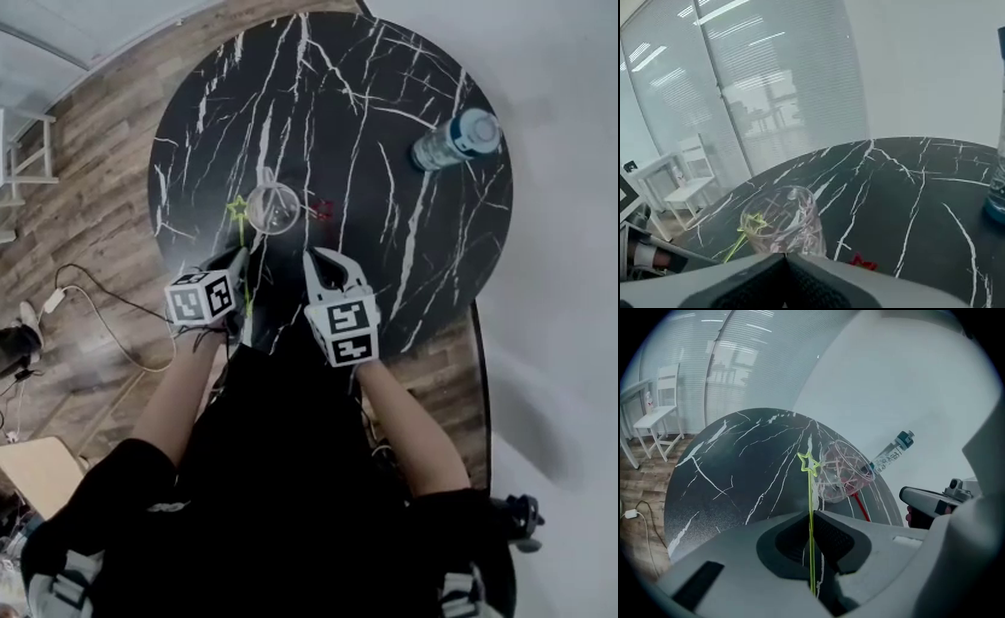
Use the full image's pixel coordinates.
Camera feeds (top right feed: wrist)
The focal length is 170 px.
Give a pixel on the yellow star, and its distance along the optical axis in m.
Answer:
(756,222), 0.204 m

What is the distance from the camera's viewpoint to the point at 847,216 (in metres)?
0.27

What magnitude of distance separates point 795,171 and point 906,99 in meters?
1.10

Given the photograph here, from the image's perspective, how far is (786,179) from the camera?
0.44m

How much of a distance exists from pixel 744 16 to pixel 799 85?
2.355 feet

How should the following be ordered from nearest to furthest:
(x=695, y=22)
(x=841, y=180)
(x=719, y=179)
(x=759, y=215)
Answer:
(x=759, y=215), (x=841, y=180), (x=695, y=22), (x=719, y=179)

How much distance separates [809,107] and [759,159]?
64.4 centimetres

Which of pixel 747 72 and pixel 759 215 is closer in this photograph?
pixel 759 215

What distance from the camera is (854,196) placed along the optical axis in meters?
0.32

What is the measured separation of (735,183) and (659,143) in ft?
3.44

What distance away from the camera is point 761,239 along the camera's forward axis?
151mm

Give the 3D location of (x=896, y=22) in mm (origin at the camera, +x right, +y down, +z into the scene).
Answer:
(582, -882, 988)

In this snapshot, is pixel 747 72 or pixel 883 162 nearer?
pixel 883 162

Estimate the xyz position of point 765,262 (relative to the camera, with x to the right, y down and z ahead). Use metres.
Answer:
(-0.026, 0.062, 0.085)

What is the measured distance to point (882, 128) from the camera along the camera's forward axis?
128.9cm

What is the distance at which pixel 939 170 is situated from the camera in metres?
0.33

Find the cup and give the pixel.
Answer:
(782,222)

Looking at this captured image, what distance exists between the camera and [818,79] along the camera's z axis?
126.8 cm

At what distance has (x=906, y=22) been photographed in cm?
97.4
